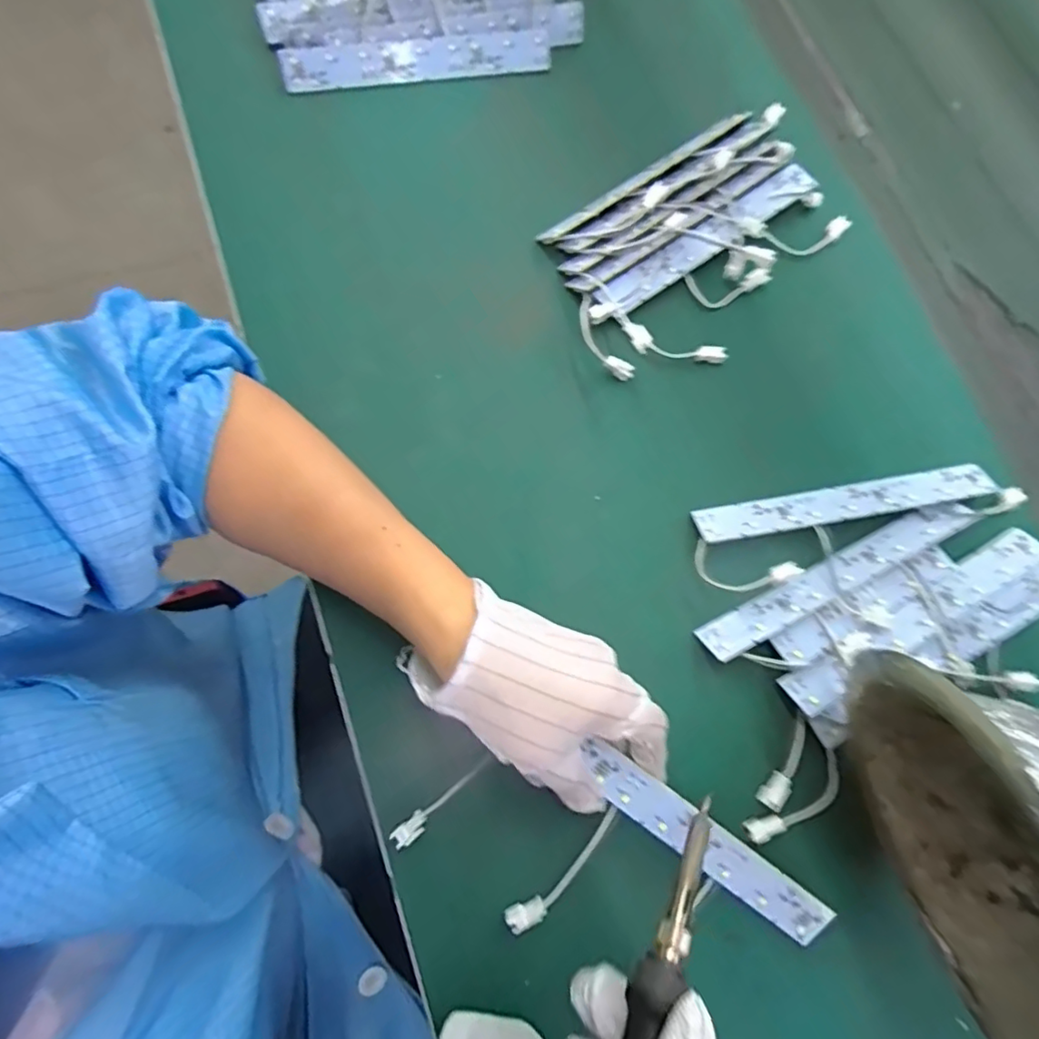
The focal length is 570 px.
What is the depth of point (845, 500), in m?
0.36
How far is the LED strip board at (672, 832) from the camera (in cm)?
29.4
